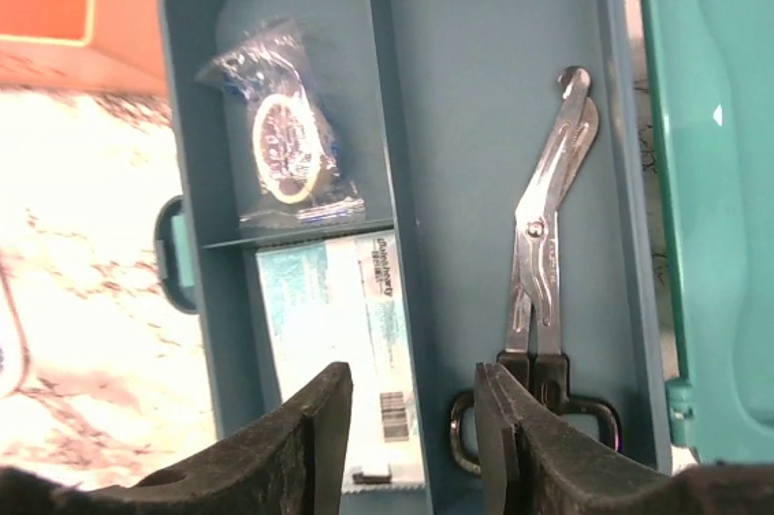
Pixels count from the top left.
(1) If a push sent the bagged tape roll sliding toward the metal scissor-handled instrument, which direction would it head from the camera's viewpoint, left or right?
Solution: right
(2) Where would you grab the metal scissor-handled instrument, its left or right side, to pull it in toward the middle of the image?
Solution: left
